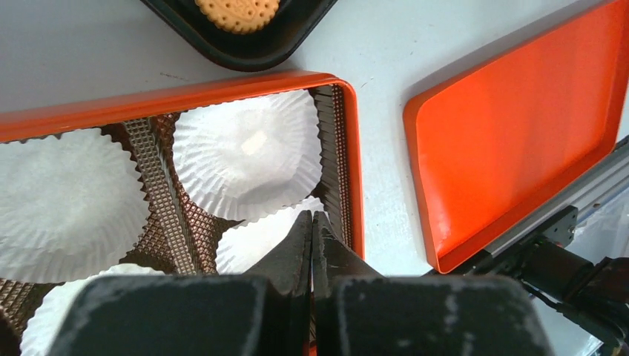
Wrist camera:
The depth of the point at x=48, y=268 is 173 mm.
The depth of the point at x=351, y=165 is 199 mm.
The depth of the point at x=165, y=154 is 183 mm.
